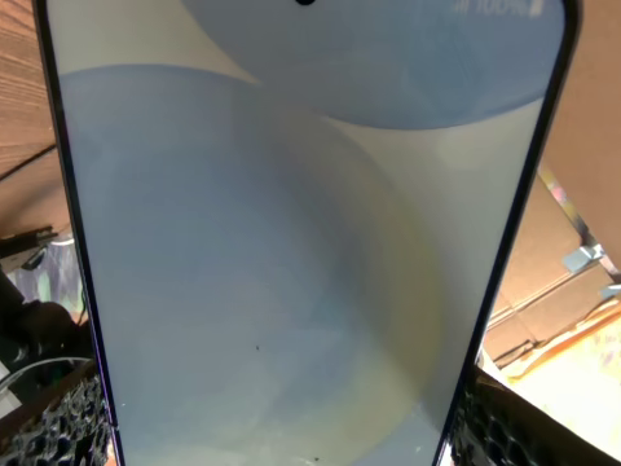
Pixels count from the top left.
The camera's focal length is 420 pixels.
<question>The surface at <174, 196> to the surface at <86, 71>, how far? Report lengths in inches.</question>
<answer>0.9in.</answer>
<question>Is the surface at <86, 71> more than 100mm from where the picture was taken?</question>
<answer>No.</answer>
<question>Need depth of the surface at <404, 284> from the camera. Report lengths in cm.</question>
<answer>7.6cm.</answer>
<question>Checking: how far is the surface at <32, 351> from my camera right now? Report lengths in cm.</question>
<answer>47.2cm.</answer>
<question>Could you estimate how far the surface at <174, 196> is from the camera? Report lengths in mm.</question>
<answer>69mm.</answer>
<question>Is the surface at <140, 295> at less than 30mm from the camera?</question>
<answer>No.</answer>
